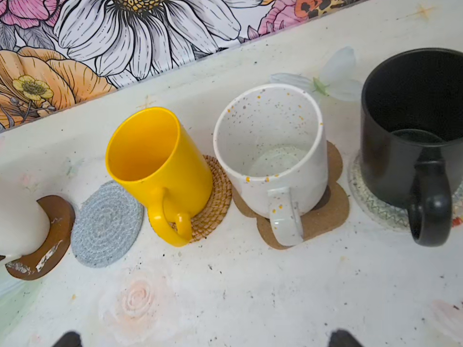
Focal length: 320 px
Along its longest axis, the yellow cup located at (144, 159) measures 0.12 m.
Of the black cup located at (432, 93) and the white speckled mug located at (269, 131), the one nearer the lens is the black cup.
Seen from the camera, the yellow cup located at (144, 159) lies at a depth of 0.35 m.
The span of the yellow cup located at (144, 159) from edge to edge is 0.07 m.
